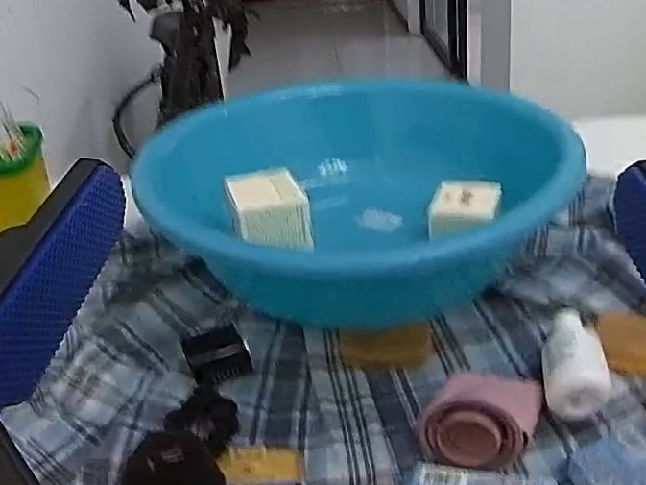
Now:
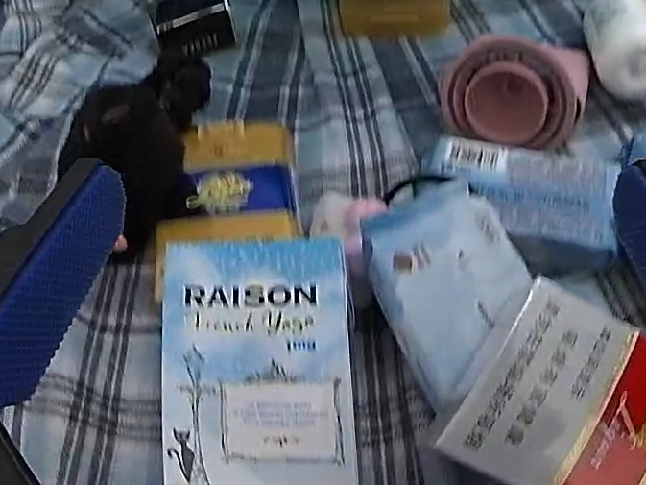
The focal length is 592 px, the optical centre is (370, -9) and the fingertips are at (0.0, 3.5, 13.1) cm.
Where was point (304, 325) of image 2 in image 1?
out of view
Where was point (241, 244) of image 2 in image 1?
out of view
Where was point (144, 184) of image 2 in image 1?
out of view
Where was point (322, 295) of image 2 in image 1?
out of view
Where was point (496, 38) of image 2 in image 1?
[465, 384]
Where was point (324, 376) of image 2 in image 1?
out of view
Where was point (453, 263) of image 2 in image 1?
out of view
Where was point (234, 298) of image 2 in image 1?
out of view
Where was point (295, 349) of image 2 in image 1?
out of view
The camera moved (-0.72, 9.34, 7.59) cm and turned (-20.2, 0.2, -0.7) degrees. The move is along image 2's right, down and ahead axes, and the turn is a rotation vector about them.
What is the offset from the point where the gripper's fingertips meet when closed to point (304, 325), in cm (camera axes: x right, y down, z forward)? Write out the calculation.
In image 1: out of view, so can't triangulate
Depth by eye: about 14.6 cm
Right of the camera: about -1.9 cm
Down from the camera: about 9.3 cm
Offset = (right, down, depth) - fingertips = (-1.9, 9.3, 14.6) - (0.0, 3.5, 13.1) = (-1.9, 5.8, 1.5) cm
Would closing now pinch that exact spot? no
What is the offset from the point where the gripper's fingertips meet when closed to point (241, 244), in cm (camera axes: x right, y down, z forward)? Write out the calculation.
In image 1: out of view, so can't triangulate
Depth by eye: about 16.2 cm
Right of the camera: about -3.9 cm
Down from the camera: about 7.5 cm
Offset = (right, down, depth) - fingertips = (-3.9, 7.5, 16.2) - (0.0, 3.5, 13.1) = (-3.9, 4.0, 3.1) cm
Would closing now pinch that exact spot? no
